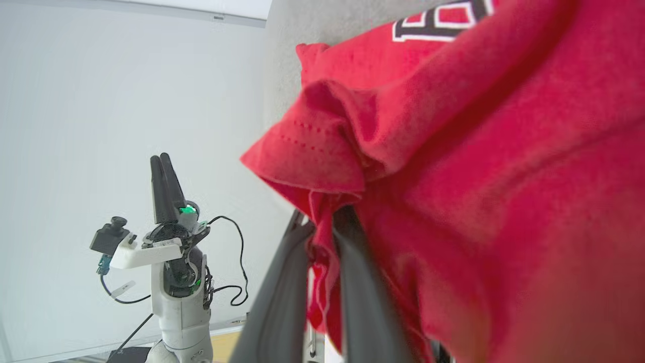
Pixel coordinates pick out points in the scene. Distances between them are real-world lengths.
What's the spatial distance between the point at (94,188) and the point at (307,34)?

About 81.3 centimetres.

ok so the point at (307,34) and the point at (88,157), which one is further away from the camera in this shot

The point at (88,157).

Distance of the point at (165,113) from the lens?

About 77.7 centimetres.

